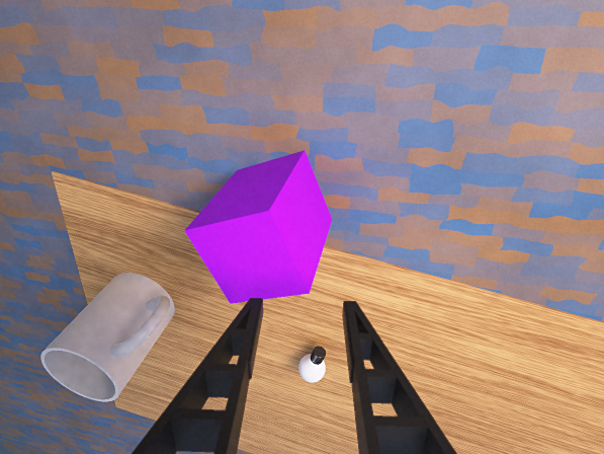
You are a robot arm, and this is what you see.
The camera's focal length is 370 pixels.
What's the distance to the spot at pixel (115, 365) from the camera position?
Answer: Depth: 29.2 centimeters.
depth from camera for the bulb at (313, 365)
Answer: The camera is 33.2 centimeters from the bulb at (313, 365).
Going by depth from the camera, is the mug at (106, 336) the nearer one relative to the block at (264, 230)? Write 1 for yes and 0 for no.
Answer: 0
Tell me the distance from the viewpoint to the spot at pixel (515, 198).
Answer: Close to 22.5 centimeters.
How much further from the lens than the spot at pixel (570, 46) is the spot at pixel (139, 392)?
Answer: Approximately 30.7 centimeters.
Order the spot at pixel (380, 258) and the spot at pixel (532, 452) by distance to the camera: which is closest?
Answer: That's the spot at pixel (380, 258).
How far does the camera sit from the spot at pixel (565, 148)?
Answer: The spot at pixel (565, 148) sits about 20.3 centimeters away.
